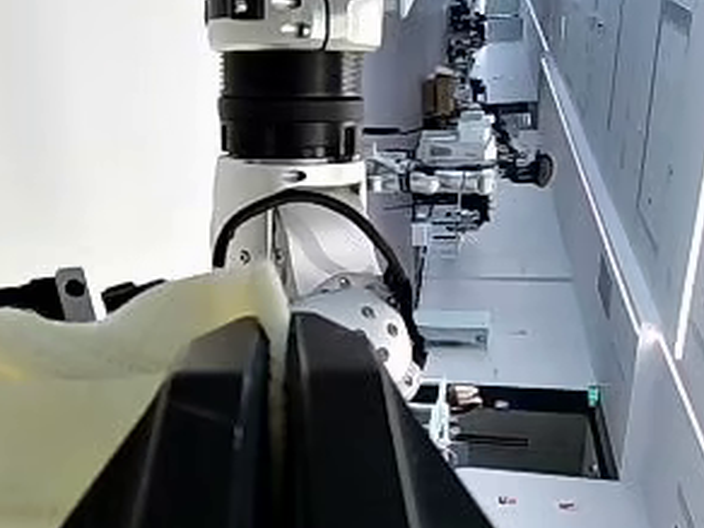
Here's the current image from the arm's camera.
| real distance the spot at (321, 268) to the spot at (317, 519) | 9.3 in. |
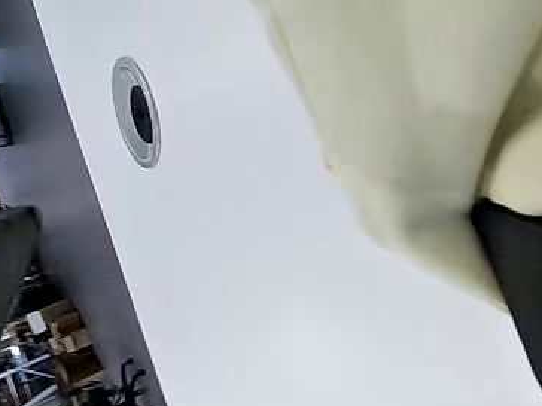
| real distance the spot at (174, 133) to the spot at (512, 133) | 8.3 in. |
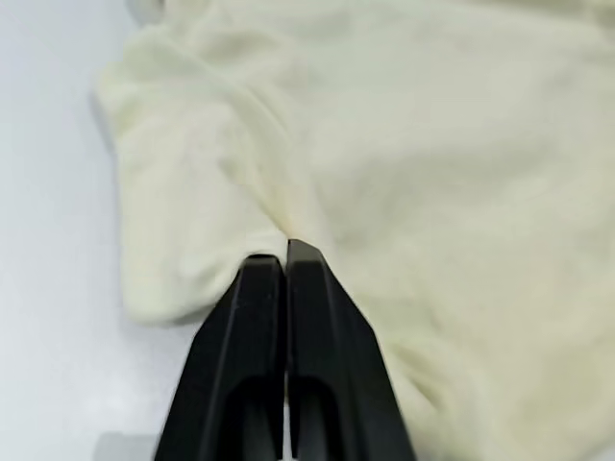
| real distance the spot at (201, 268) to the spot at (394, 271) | 2.7 in. |
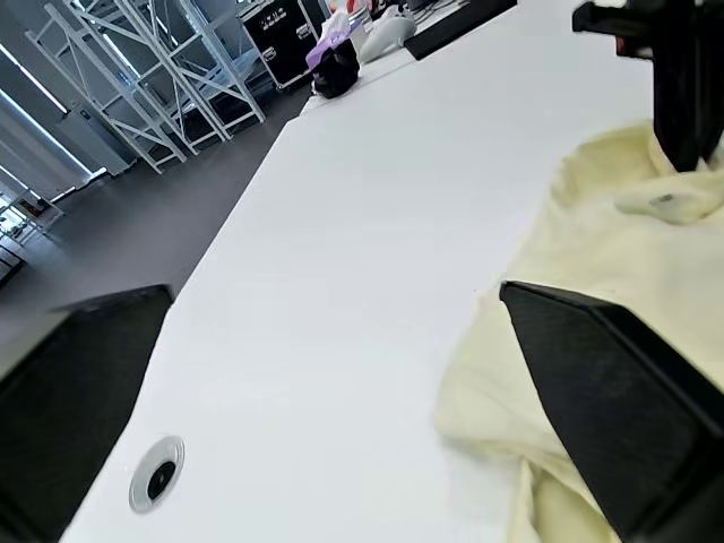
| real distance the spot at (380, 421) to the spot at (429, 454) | 1.7 in. |
